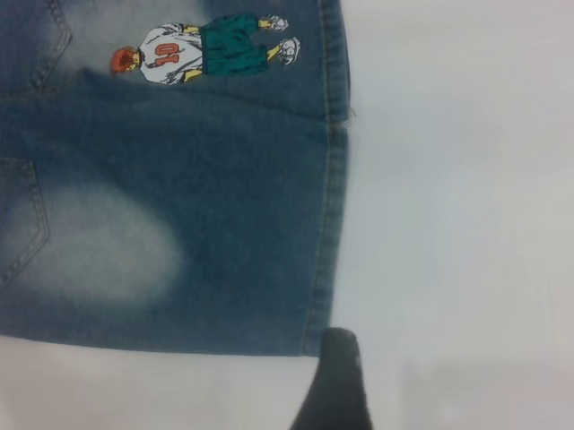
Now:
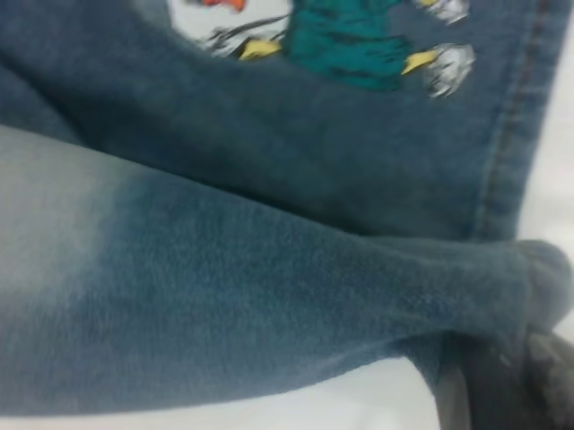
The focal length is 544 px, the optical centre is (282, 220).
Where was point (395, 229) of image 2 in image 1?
[299, 131]
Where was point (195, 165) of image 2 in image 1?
[183, 139]
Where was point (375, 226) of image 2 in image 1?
[287, 133]
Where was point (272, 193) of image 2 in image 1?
[228, 138]
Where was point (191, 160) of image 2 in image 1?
[181, 138]
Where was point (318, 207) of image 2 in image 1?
[255, 135]
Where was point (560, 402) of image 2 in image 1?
on the gripper
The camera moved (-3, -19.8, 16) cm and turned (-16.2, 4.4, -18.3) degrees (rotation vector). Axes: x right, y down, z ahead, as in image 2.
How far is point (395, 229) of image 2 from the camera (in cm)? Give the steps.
Match in image 1: (299, 131)
Lens distortion: small
Without the rotation = (299, 131) rotated by (16.2, -4.4, 18.3) degrees = (313, -32)
Disparity in y = -32 − 229 = -261 px
Pixels from centre = -32 − 220 = -252 px
Depth = (focal length × move down − pixels from centre × move ahead) / disparity = (544 × (-19.8) − (-252) × 16) / (-261) = (-10771.2 − (-4032)) / (-261) = -6739.2 / (-261) = 25.8 cm
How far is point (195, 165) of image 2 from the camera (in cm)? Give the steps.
Match in image 1: (183, 139)
Lens distortion: small
Without the rotation = (183, 139) rotated by (16.2, -4.4, 18.3) degrees = (188, -69)
Disparity in y = -69 − 165 = -234 px
Pixels from centre = -69 − 220 = -289 px
Depth = (focal length × move down − pixels from centre × move ahead) / disparity = (544 × (-19.8) − (-289) × 16) / (-234) = (-10771.2 − (-4624)) / (-234) = -6147.2 / (-234) = 26.3 cm
